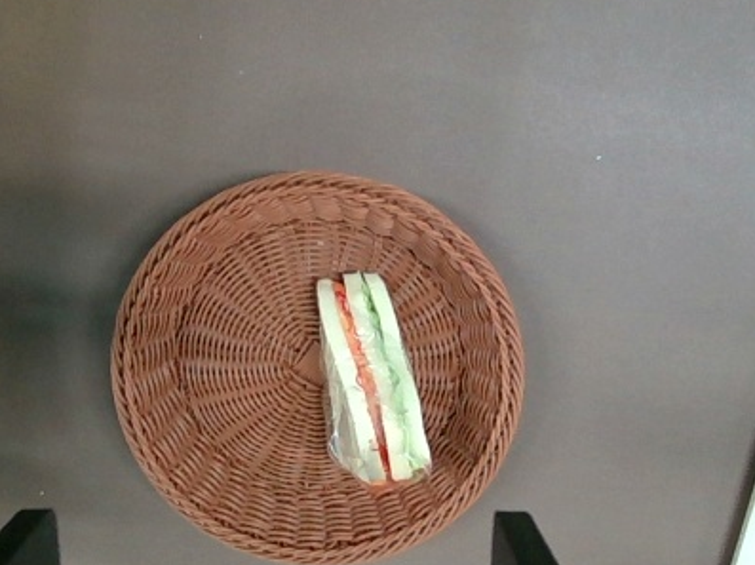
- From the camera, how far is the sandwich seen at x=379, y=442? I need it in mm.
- 463 millimetres
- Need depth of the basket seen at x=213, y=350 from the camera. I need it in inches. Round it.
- 22 inches
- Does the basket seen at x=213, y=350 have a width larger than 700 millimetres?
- no
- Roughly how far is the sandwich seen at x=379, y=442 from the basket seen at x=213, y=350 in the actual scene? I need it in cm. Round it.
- 17 centimetres
